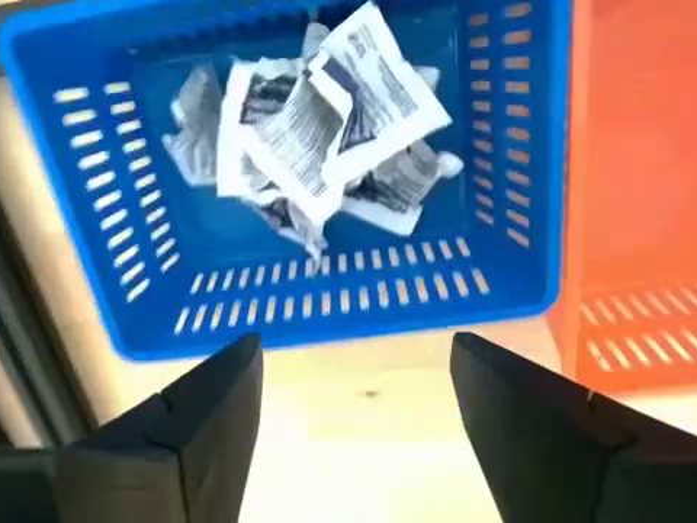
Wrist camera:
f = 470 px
### What's the remaining forward stroke to the blue bin at (134,314)?
A: 10 cm
B: 3 cm
C: 5 cm
C

### You're trying to reach the blue bin at (134,314). Move left or right?
A: right
B: left
B

